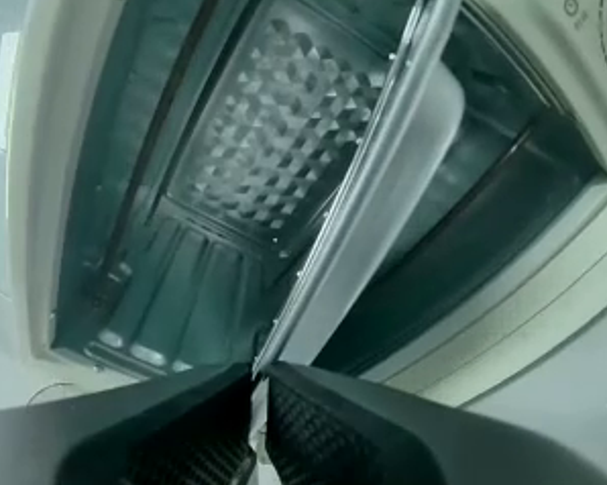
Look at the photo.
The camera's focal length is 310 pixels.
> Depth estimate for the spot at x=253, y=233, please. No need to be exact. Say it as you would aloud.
forty-three centimetres
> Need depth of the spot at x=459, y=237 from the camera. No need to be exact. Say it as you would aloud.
nineteen centimetres
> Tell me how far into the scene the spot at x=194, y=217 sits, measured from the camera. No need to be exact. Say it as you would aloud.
forty centimetres
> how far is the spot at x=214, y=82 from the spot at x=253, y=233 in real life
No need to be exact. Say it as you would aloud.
twenty-one centimetres
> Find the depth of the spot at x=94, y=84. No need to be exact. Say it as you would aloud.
nine centimetres
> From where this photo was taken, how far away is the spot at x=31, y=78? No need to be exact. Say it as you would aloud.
seven centimetres
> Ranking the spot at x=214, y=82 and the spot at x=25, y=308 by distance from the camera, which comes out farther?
the spot at x=214, y=82
